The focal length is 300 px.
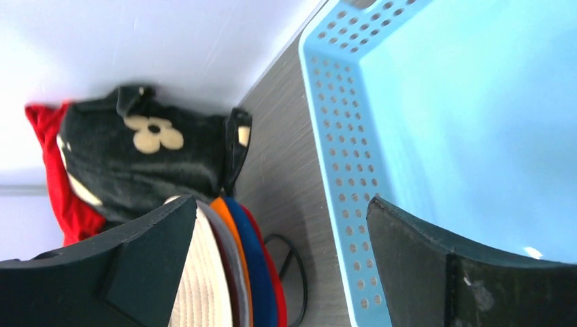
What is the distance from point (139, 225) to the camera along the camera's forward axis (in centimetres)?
10.1

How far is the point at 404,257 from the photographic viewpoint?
0.339ft

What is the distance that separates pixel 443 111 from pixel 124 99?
1.659ft

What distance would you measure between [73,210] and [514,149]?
2.070 feet

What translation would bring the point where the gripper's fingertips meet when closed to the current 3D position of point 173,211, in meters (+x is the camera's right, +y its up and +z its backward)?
(-0.043, 0.000, 0.028)

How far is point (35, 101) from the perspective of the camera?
0.535 m

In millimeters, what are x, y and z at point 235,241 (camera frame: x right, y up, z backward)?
(-54, -81, -322)

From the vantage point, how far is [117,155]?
1.647 ft

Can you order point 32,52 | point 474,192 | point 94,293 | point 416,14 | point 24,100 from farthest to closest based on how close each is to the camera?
point 24,100 > point 32,52 > point 416,14 > point 474,192 > point 94,293

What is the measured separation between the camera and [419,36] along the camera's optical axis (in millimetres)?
287

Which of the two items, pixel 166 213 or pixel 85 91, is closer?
pixel 166 213

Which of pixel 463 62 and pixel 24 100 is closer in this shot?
pixel 463 62

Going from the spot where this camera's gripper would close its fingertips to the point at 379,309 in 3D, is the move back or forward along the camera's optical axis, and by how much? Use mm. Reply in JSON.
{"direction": "forward", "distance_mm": 94}

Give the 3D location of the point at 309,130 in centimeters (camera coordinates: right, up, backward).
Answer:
(3.5, 5.2, -41.9)

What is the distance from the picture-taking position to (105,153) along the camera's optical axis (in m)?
0.497

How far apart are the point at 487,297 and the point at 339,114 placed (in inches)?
10.00

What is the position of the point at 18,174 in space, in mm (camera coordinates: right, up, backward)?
(-708, -20, -774)

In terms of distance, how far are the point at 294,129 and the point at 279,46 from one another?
15.1 cm

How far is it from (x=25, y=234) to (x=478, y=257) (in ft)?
3.479

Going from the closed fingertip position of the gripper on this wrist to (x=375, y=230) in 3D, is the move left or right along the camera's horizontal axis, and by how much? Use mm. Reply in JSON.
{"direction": "right", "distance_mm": 45}

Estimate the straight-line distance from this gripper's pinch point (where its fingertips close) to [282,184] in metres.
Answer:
0.320

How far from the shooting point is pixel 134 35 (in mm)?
442

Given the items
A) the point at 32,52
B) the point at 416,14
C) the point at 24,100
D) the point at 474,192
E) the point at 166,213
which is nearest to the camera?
the point at 166,213

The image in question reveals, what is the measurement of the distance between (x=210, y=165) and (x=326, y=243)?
0.286m

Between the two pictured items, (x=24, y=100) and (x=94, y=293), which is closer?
(x=94, y=293)

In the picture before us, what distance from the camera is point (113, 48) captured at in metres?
0.455

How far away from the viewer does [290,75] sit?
0.466 m
